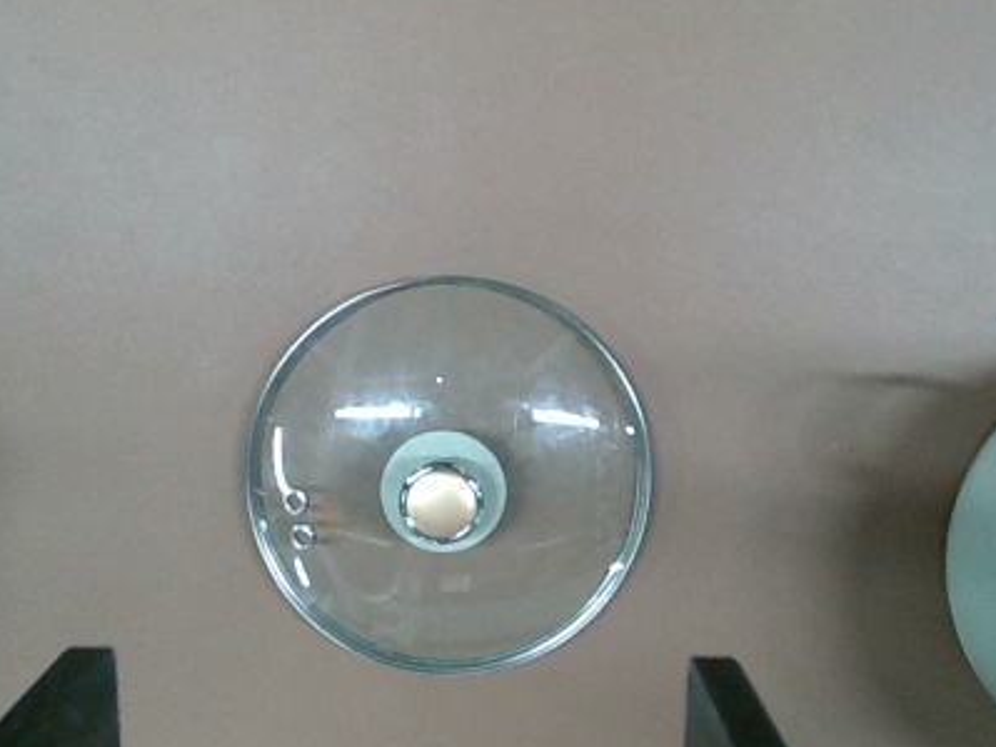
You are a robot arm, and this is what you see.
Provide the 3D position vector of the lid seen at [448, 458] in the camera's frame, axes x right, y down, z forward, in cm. -0.9, 6.5, 54.6
